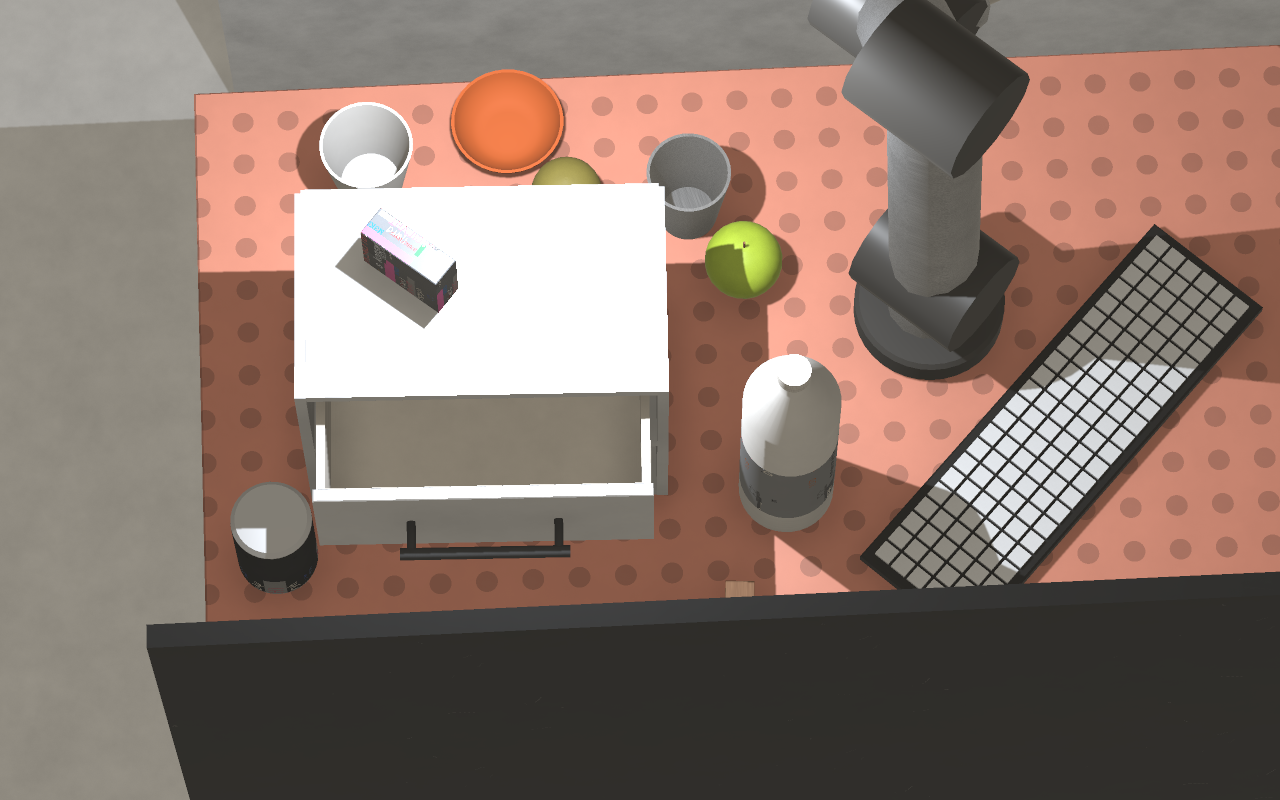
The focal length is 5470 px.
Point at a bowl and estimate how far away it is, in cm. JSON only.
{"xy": [507, 121], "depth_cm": 520.5}
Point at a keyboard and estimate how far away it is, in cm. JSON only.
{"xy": [1067, 423], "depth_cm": 508.9}
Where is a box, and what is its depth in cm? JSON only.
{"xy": [409, 260], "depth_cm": 478.9}
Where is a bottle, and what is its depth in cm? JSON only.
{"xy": [789, 442], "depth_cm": 484.5}
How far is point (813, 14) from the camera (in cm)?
476.8
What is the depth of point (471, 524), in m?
4.864
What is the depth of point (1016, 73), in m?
4.535
